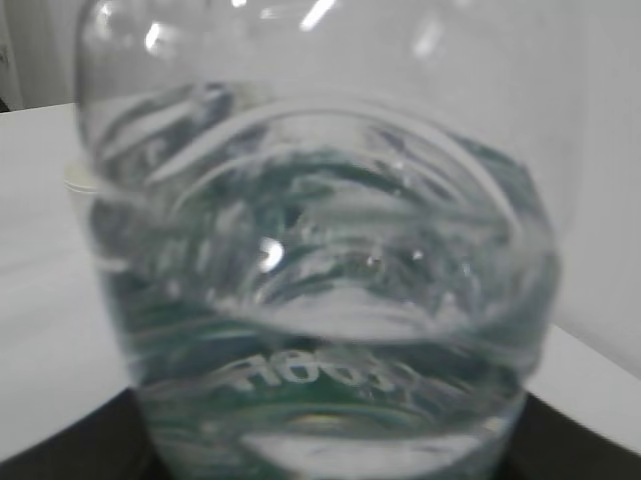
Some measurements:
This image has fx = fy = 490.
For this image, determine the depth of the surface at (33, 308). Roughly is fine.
~431 millimeters
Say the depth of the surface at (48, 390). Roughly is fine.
~368 millimeters
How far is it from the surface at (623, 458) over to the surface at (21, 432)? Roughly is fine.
~385 millimeters
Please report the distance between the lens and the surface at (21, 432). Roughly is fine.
~338 millimeters
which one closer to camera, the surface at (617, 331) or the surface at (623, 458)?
the surface at (623, 458)
